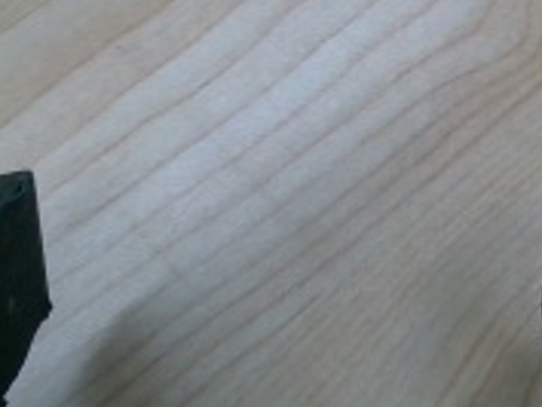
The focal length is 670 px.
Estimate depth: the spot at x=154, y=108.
13.1 cm

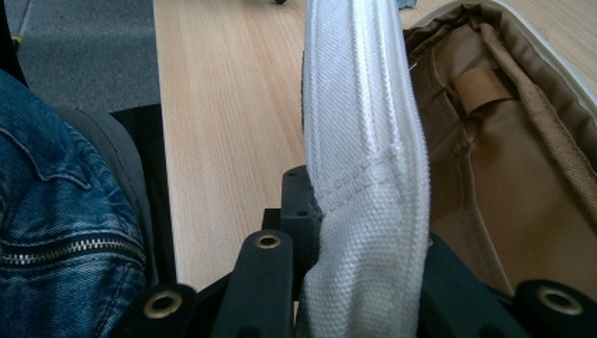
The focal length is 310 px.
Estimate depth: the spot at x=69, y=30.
140.3 cm

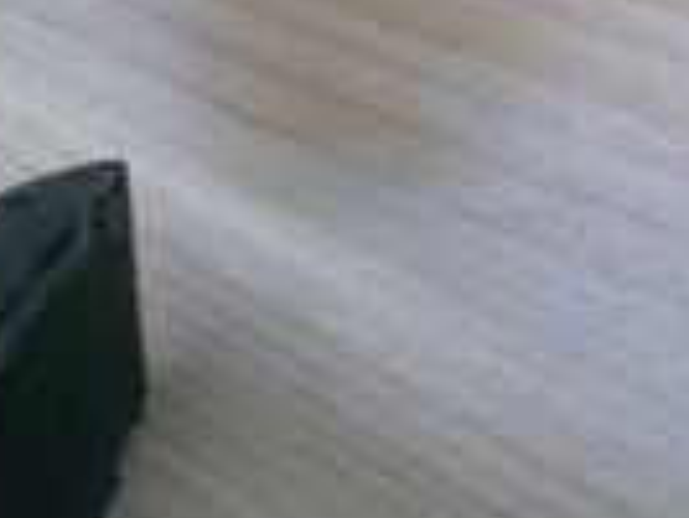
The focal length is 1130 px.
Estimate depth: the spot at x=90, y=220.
8.4 cm

